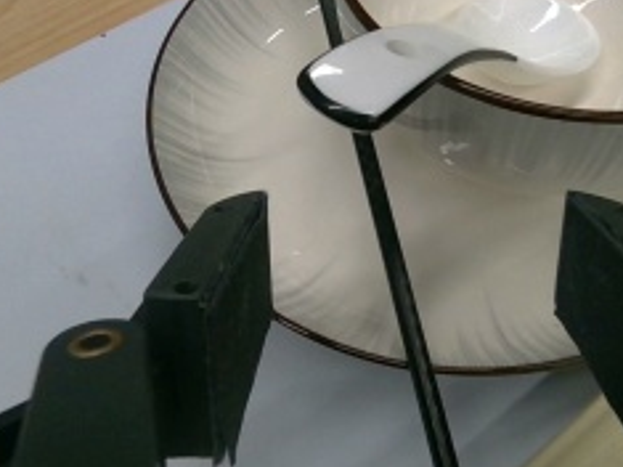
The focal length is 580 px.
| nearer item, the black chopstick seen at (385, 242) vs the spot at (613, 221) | the spot at (613, 221) |
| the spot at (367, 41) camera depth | 10 centimeters |
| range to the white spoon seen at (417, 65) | 10 centimeters |
